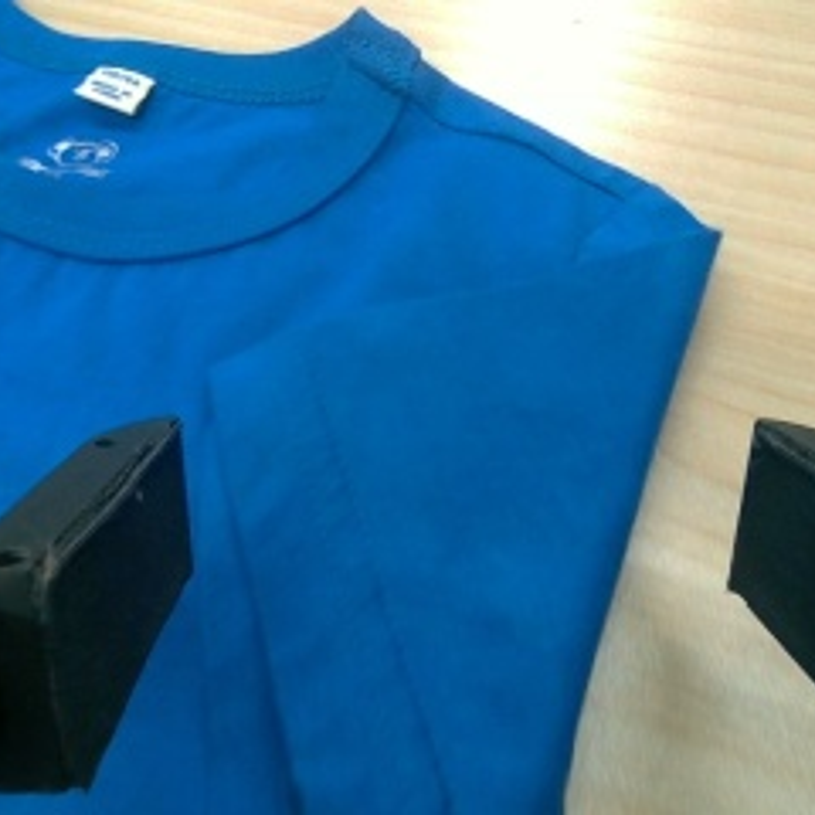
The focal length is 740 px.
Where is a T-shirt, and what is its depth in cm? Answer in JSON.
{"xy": [290, 252], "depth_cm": 15.5}
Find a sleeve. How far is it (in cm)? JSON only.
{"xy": [439, 426], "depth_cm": 12.6}
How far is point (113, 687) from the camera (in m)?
0.07
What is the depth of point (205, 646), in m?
0.11
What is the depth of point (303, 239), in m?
0.16
